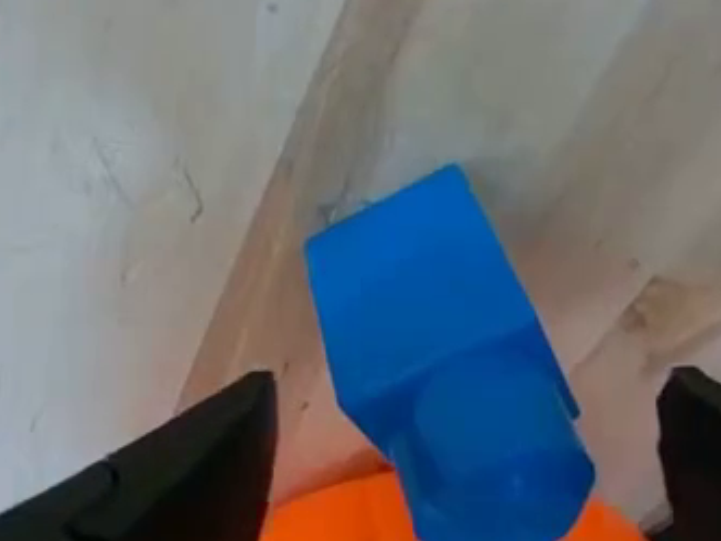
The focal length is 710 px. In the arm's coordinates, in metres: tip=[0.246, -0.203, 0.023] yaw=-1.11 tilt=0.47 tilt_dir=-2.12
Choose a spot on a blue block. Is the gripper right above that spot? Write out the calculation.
Blue block: pixel (439, 376)
Going straight down, the gripper lands at: (466, 396)
Offset right in the picture ≈ -0.005 m
Offset up in the picture ≈ 0.012 m
Picture right, in the arm's axes = (cos(yaw), sin(yaw)) = (cos(-1.11), sin(-1.11)) = (0.445, -0.896)
Picture up, in the arm's axes = (-sin(yaw), cos(yaw)) = (0.896, 0.445)
Move = offset right × picture right + offset up × picture up = -0.005 × (0.445, -0.896) + 0.012 × (0.896, 0.445) = (0.009, 0.010) m
Goal = tip + move = (0.246, -0.203) + (0.009, 0.010) = (0.255, -0.193) m
Length of the move = √(0.009² + 0.010²) = 0.013 m
Lined up (within 0.02 m)? 0.013 < 0.02, so yes
